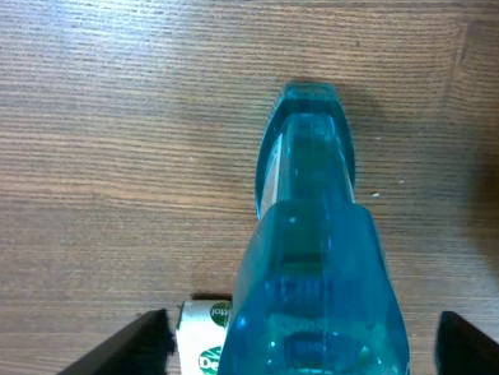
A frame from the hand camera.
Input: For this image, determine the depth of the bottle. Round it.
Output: 7 cm
